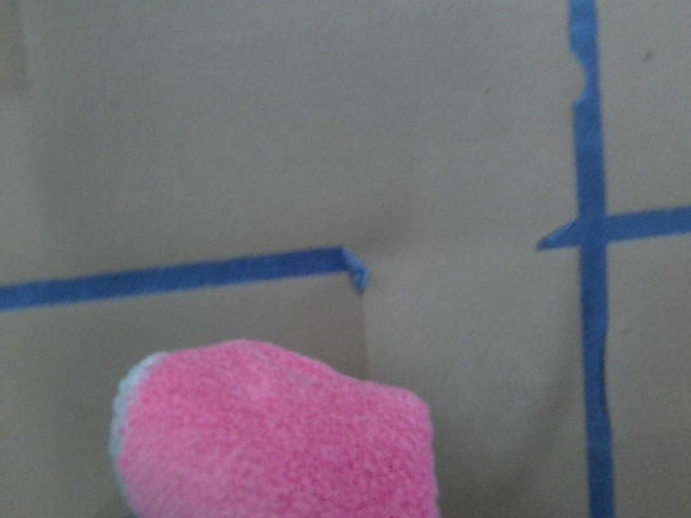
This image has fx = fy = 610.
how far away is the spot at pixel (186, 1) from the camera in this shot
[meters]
~0.205 meters
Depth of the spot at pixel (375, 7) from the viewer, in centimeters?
~20.6 centimeters
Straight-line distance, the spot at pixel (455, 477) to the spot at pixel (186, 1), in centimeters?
~20.0 centimeters
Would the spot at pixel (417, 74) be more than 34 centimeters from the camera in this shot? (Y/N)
N
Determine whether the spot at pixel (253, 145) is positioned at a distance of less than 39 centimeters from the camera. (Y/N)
Y
